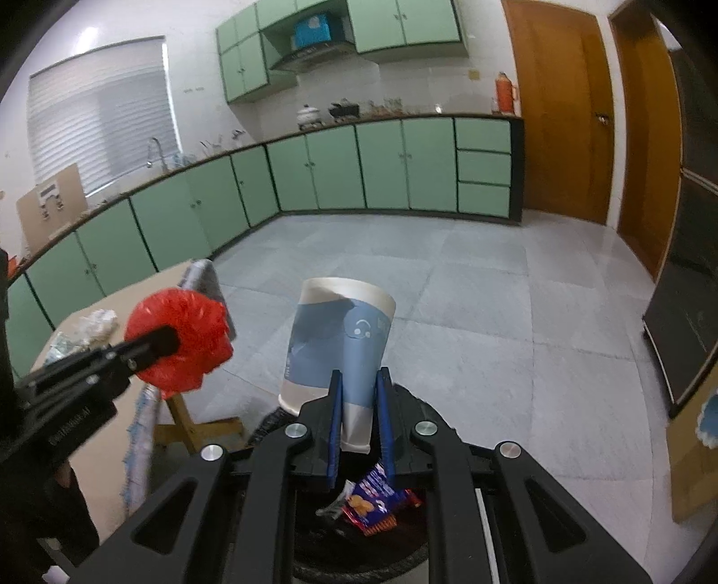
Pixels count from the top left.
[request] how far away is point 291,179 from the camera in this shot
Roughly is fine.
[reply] roughly 227 cm
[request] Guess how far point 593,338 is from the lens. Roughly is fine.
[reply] roughly 78 cm
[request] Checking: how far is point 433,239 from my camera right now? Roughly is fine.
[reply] roughly 163 cm
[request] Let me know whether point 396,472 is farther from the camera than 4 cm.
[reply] yes
